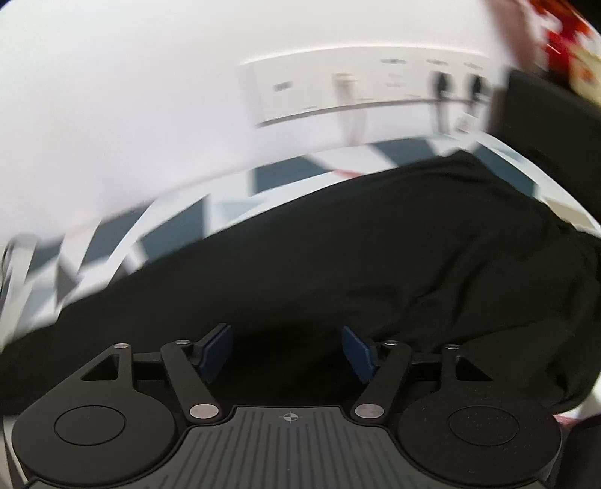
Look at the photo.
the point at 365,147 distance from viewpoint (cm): 40
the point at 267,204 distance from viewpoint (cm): 33
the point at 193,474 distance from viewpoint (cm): 4
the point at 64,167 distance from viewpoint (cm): 32
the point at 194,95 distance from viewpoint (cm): 31
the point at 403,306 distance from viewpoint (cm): 19
